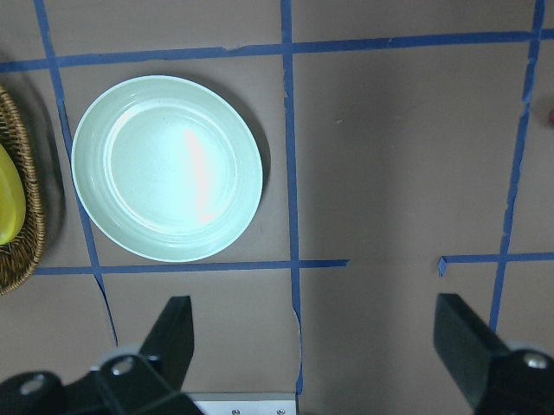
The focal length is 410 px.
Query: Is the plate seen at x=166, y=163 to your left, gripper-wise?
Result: yep
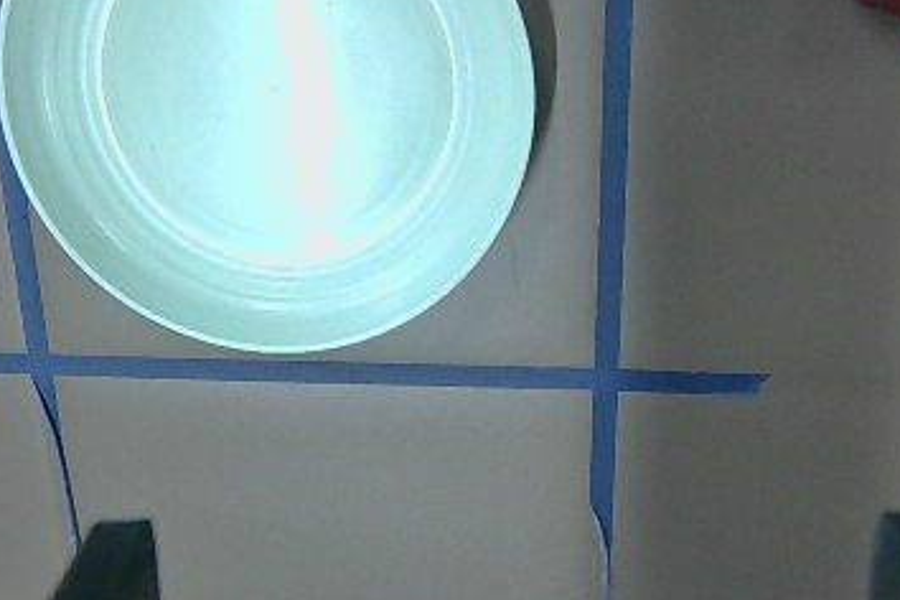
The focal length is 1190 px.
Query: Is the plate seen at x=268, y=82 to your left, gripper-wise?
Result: yep
